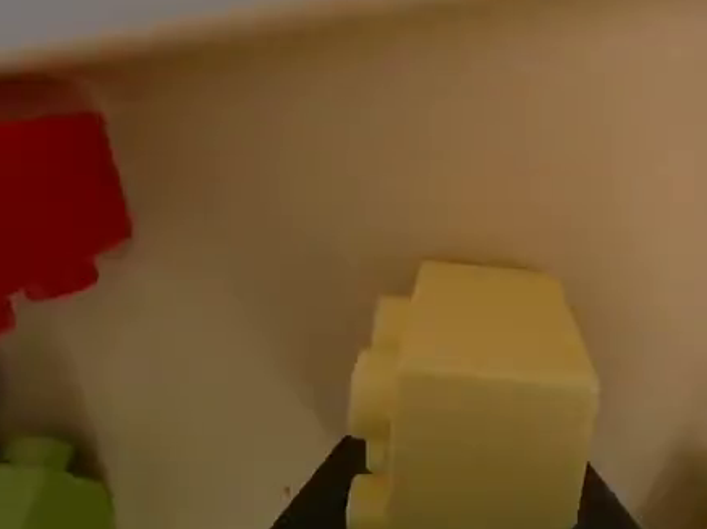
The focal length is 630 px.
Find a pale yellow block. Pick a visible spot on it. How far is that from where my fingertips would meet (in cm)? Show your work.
Where the fingertips would meet: at (452, 463), depth ≈ 9.5 cm
Pale yellow block: at (494, 380), depth ≈ 5.7 cm
Forward = object depth - fingertip depth = 5.7 - 9.5 = -3.8 cm
Right of the fingertips ≈ 0.4 cm
Down from the fingertips ≈ -2.1 cm
Total distance = √(forward² + right² + down²) = √((-3.8)² + 0.4² + (-2.1)²) = 4.4 cm
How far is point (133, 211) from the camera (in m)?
0.095
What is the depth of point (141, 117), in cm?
9.0
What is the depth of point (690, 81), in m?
0.080
